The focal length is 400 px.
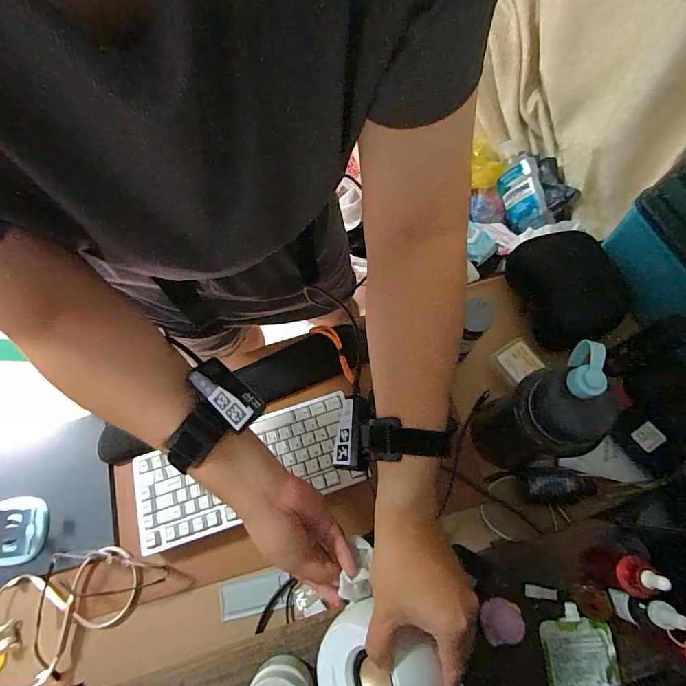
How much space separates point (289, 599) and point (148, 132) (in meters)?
0.533

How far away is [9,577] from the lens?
1.701 feet

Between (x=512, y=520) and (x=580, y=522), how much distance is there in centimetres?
7.8

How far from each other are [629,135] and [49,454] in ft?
3.996

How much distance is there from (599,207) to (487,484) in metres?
0.633

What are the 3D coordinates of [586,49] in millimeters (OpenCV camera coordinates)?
(451, -543, 763)

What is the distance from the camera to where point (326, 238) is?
0.598 meters

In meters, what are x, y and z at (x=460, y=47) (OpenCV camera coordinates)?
(0.072, -0.180, 0.251)

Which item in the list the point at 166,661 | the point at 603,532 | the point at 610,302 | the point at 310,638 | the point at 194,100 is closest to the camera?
the point at 194,100

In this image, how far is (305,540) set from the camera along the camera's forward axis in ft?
1.196

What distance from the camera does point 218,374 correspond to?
13.55 inches

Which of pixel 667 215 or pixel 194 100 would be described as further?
pixel 667 215

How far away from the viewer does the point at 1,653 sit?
1.590 feet

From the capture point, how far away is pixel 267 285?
0.544 metres

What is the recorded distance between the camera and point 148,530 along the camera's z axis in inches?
20.30

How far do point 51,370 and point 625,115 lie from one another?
2.978 feet

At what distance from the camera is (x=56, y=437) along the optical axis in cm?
78.6

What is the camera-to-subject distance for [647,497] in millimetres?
524

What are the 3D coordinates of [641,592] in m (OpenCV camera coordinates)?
(0.267, 0.223, 0.349)

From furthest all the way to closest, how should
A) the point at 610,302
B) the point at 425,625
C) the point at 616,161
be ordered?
the point at 616,161 → the point at 610,302 → the point at 425,625

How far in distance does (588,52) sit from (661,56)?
19.8cm

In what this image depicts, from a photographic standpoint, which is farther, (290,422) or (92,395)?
(290,422)

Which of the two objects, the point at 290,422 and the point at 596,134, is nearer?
the point at 290,422
